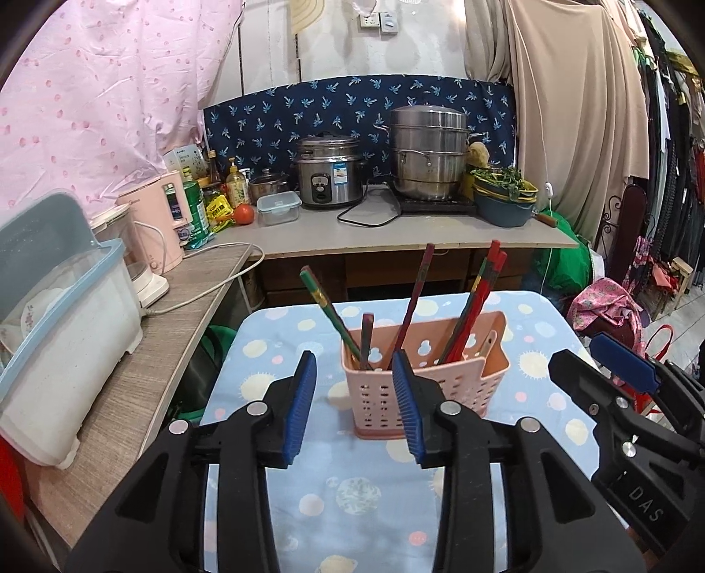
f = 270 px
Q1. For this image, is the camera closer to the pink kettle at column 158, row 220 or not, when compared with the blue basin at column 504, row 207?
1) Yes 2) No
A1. 1

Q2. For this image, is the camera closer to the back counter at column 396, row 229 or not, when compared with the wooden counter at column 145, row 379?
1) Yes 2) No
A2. 2

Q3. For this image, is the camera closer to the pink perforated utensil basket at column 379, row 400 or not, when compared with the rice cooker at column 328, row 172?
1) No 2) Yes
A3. 2

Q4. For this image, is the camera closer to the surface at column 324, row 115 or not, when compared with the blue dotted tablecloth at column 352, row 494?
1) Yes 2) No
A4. 2

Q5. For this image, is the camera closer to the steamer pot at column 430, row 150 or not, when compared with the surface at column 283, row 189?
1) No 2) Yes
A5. 2

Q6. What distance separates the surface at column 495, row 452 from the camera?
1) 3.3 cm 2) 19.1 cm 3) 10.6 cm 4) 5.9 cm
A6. 4

